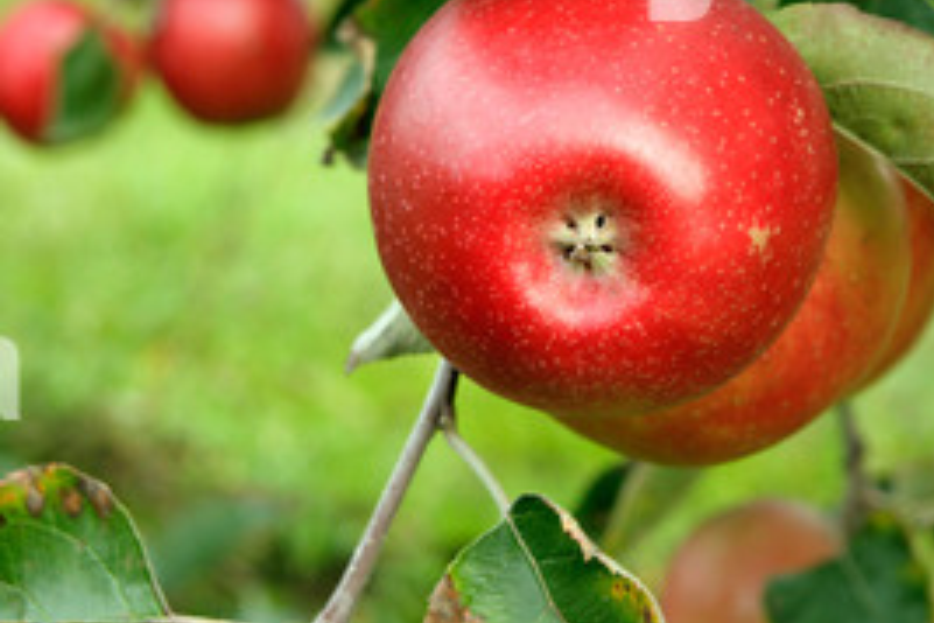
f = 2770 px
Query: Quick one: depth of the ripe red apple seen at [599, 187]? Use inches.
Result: Close to 16.7 inches.
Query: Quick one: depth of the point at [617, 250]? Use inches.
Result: Close to 16.8 inches.
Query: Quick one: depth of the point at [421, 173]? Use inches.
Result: Close to 17.0 inches.
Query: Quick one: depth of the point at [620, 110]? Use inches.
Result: Close to 16.7 inches.
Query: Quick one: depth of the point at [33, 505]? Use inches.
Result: Close to 18.3 inches.
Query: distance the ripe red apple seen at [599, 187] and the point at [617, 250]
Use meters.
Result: About 0.011 meters apart.
